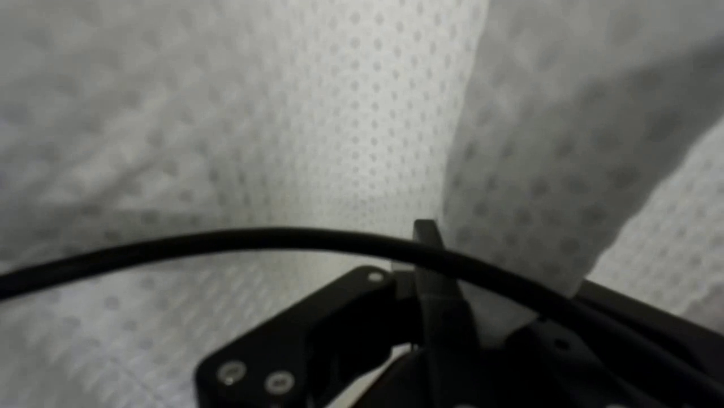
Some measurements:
need distance the point at (452, 305) to the point at (585, 300)
Measure in cm. A rough figure will do. Don't use digits.
Four centimetres

Give the depth of the point at (547, 321) relative to the camera. Measure in cm. A rough figure will do. Don't use digits.
Nine centimetres

Depth of the point at (401, 370) from the viewer, in cm? A rough figure will do. Don't use digits.
Nine centimetres

